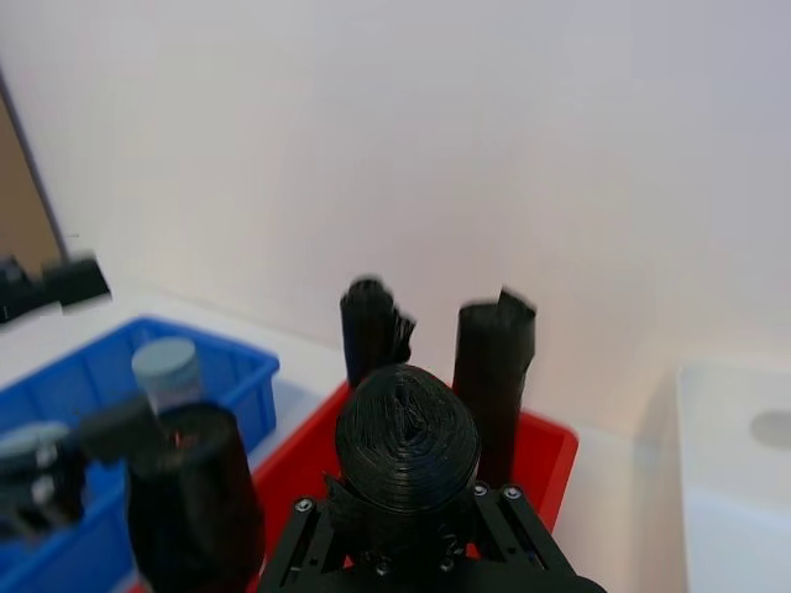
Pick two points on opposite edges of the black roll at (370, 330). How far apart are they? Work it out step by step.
True size ≈ 4.8 cm
Opposite edges: (344, 333), (413, 327)
Apparent size = √((413 − 344)² + (333 − 327)²) = 69 px
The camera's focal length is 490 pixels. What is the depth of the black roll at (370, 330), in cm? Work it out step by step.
Depth = focal length × true size ÷ apparent size = 490 × 4.8 ÷ 69 = 34.1 cm
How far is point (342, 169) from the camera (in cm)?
45.8
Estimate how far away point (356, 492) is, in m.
0.115
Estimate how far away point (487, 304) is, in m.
0.306
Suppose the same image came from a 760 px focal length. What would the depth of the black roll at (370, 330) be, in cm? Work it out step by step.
Depth = focal length × true size ÷ apparent size = 760 × 4.8 ÷ 69 = 52.9 cm
